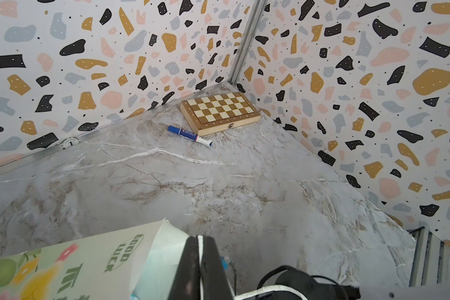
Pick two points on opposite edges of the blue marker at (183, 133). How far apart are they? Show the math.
Physical size: about 12.9 cm
Edge pixels: (168, 127), (212, 144)
Apparent size = sqrt((212 - 168)^2 + (144 - 127)^2) = 47 px
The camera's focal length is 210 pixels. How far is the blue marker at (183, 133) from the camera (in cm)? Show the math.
Distance = focal length * physical size / apparent size = 210 * 12.9 / 47 = 57.6 cm
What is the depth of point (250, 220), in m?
0.49
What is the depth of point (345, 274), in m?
0.46
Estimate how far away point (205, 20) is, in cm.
61.0
